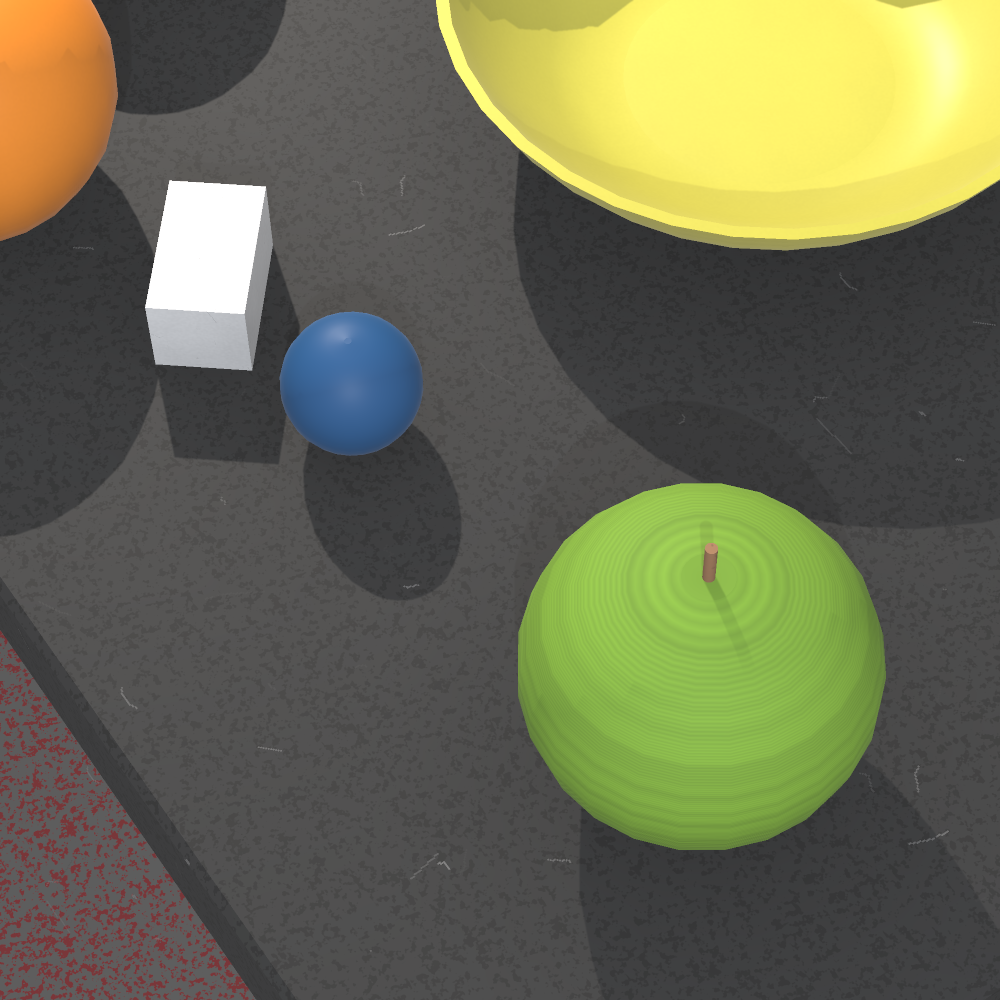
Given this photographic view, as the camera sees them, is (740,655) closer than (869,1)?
Yes

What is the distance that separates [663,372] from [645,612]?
0.123m

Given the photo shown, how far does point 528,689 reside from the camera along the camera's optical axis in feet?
1.870

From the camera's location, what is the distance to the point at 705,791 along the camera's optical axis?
0.552 meters

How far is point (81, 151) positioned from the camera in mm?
655

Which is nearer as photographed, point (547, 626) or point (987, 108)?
point (547, 626)

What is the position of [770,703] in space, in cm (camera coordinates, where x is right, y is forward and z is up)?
(5.1, 54.7, -3.8)

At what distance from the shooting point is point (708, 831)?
56.2cm

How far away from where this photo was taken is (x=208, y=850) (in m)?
0.597

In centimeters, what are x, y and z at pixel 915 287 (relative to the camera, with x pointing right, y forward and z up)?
(9.6, 67.5, 4.9)

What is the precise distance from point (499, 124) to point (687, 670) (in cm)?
16.1

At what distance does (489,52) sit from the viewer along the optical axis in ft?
2.241

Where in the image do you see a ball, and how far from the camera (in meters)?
(351, 383), 0.626 meters

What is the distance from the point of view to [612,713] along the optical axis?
551mm

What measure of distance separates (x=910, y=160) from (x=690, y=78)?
58 mm

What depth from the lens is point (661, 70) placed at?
707 mm

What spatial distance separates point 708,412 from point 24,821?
3.128 feet

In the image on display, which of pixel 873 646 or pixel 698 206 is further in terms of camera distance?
pixel 698 206
